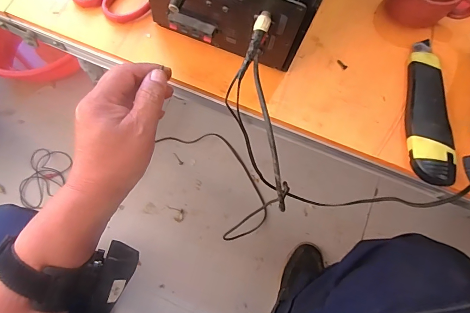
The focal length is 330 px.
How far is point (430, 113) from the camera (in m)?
0.32
